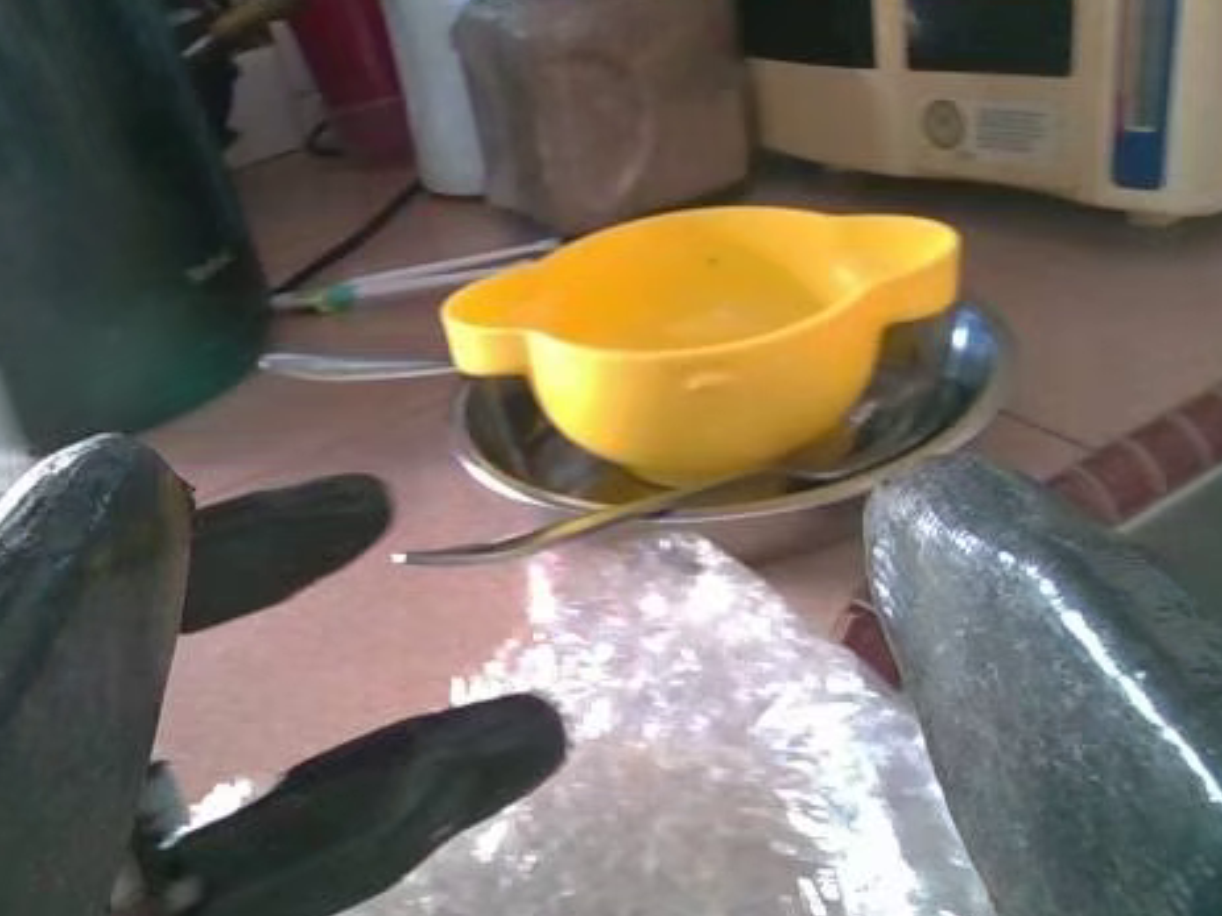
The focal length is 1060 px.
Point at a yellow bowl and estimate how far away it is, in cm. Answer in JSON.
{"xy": [634, 312], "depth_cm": 34.4}
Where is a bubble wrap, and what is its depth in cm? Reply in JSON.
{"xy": [735, 906], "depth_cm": 16.2}
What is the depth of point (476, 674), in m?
0.258
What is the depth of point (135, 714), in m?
0.083
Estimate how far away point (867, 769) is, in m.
0.167
